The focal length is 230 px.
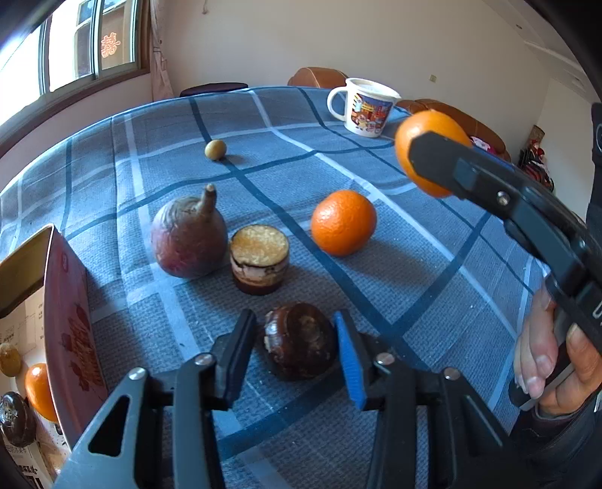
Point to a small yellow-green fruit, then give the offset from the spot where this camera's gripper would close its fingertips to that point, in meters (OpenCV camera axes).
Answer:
(215,149), offset (-0.091, -0.160, 0.104)

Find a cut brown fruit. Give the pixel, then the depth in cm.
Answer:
[259, 260], 12.0 cm

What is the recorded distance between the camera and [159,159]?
22.7 cm

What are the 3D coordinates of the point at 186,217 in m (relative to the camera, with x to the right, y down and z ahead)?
(-0.058, -0.022, 0.113)

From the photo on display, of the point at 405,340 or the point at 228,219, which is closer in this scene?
the point at 405,340

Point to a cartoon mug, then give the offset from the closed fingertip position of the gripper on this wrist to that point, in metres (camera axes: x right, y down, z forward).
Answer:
(367,107), offset (0.123, -0.289, 0.184)

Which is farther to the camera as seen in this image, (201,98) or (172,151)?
(201,98)

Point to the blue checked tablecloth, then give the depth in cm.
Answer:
(414, 263), 17.1 cm

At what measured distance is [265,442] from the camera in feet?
0.271

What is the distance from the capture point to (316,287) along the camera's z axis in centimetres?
14.7

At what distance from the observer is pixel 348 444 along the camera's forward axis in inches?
3.37

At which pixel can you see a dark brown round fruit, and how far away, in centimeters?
[299, 340], 9.6 centimeters

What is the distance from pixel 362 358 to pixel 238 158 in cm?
24.9

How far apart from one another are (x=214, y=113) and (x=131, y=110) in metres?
0.139

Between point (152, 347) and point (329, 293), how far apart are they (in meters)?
0.114

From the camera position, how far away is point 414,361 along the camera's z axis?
0.386ft

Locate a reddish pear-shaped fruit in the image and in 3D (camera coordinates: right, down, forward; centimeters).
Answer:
(187, 239), at (-5.6, -1.0, 11.3)

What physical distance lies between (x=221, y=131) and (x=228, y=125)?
0.019 metres

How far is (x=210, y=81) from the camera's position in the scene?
1700 mm

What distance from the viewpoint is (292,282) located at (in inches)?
5.81

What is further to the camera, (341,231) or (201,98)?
(201,98)

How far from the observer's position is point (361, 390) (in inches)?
2.60

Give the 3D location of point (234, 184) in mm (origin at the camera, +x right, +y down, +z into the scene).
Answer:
(-59, -71, 211)
